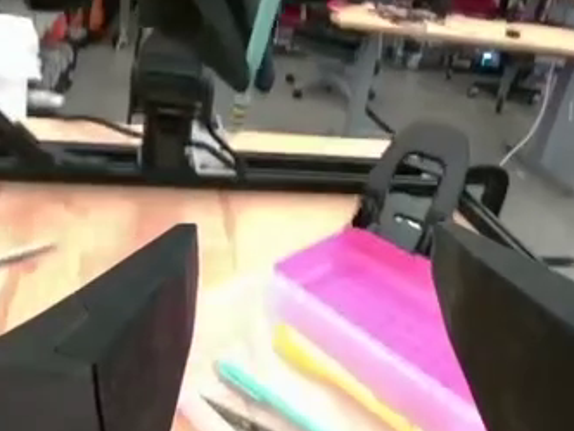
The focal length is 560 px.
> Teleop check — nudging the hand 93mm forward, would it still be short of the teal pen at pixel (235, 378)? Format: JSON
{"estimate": true}
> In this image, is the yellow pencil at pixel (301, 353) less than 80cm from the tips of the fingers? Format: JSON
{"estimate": true}
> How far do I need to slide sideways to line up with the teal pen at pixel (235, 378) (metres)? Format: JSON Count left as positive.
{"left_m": 0.028}
